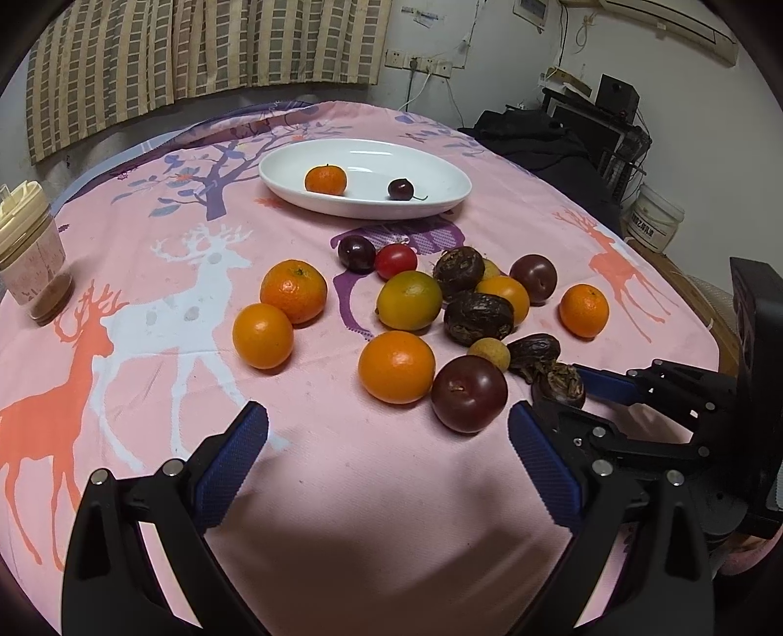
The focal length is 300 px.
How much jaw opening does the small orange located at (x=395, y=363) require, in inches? 1.4 inches.
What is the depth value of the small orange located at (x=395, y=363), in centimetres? 13.9 centimetres.
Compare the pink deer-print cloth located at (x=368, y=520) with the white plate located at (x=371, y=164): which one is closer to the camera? The pink deer-print cloth.
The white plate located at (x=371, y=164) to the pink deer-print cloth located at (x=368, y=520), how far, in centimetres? 41.6 centimetres.
